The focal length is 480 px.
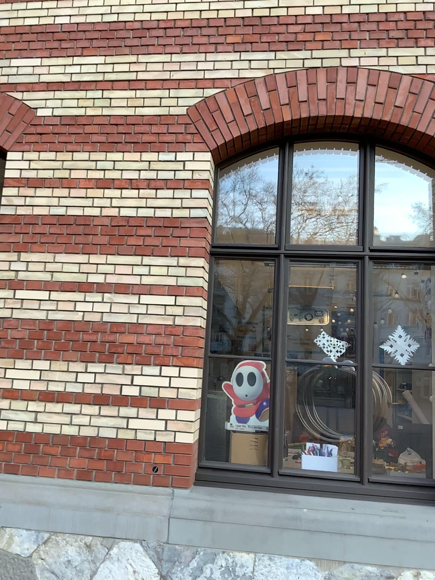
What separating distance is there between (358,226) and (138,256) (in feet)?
5.30

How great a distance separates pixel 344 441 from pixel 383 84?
2539 millimetres

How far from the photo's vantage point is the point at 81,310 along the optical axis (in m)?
3.42

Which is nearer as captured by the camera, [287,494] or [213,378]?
[287,494]

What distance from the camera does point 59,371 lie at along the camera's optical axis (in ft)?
11.0

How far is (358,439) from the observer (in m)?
3.29

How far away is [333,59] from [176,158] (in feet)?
4.43

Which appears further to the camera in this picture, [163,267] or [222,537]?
[163,267]

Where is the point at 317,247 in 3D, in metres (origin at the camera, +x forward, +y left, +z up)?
(3.54, -0.74, 0.27)

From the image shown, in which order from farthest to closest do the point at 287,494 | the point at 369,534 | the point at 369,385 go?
the point at 369,385
the point at 287,494
the point at 369,534

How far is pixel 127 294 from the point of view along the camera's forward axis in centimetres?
339

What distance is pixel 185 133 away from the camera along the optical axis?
3.54 metres

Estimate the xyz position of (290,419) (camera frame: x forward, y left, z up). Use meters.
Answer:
(3.41, -0.52, -0.96)

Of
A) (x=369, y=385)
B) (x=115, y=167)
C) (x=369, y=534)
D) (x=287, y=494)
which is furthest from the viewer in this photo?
(x=115, y=167)

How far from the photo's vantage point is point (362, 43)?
349cm

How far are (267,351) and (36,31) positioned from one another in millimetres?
3096

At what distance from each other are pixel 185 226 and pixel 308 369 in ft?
4.41

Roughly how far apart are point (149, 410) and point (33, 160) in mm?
2063

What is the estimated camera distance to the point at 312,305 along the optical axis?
3.51 metres

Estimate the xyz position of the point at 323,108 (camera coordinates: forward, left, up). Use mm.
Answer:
(3443, -768, 1253)

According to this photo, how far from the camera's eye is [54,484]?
3.20m

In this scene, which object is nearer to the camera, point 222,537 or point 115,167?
point 222,537

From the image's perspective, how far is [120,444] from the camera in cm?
323
